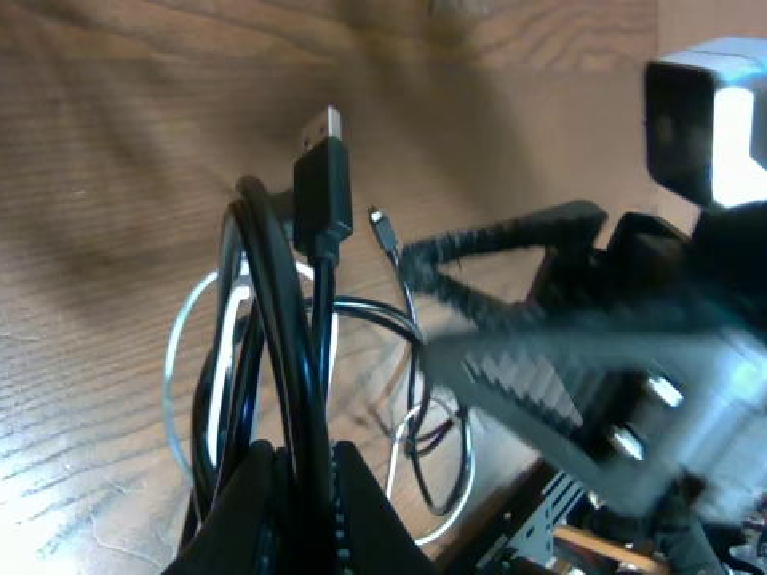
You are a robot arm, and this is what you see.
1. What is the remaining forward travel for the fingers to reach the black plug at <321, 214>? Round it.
Approximately 0.03 metres
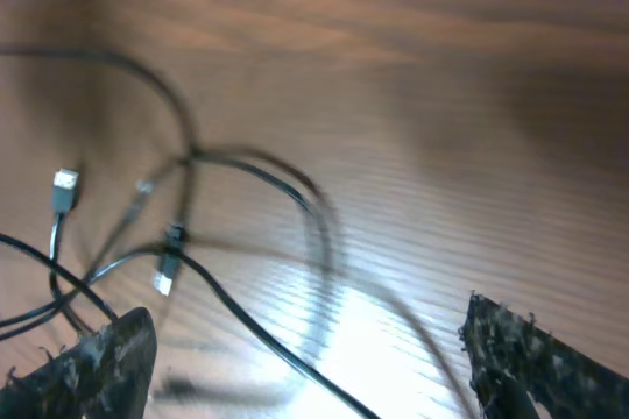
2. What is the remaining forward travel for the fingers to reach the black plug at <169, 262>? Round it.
Approximately 0.13 metres
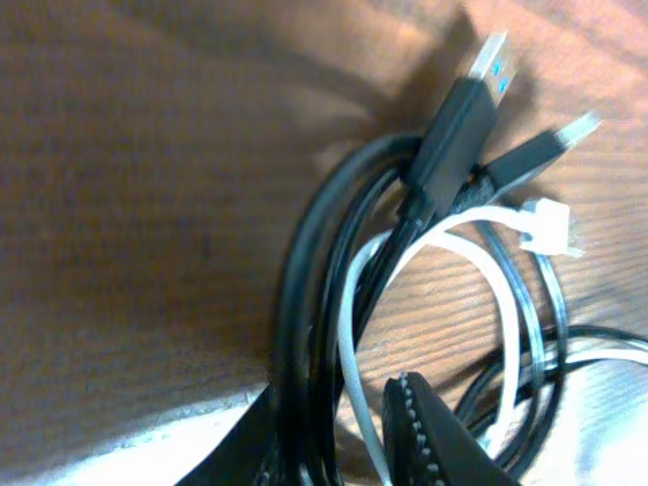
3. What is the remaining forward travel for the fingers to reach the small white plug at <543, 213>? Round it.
Approximately 0.06 metres
